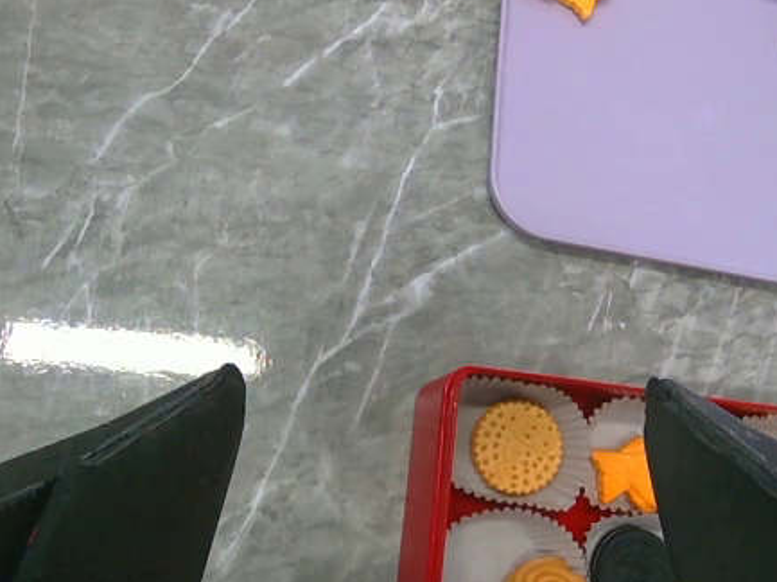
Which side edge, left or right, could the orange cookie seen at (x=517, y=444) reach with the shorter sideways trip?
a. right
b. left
a
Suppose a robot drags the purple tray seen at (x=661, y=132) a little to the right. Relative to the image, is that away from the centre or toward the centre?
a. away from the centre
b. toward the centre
a
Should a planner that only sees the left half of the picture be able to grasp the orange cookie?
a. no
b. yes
a
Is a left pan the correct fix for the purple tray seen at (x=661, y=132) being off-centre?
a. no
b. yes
a
